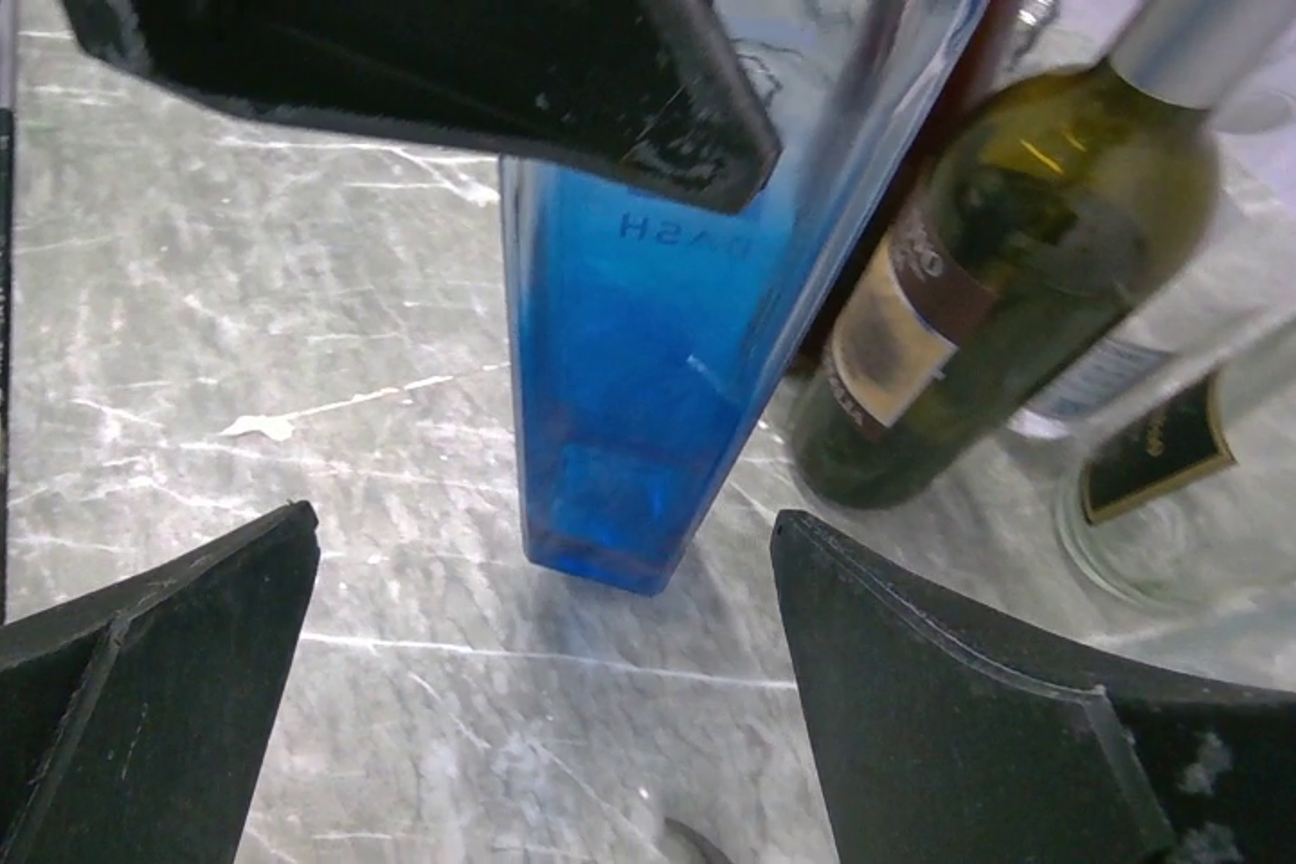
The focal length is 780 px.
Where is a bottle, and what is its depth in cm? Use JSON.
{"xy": [1052, 224], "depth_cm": 21.0}
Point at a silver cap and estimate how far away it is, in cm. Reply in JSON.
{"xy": [1188, 45], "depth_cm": 17.0}
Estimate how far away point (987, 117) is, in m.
0.225
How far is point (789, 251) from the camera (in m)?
0.125
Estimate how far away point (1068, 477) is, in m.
0.366
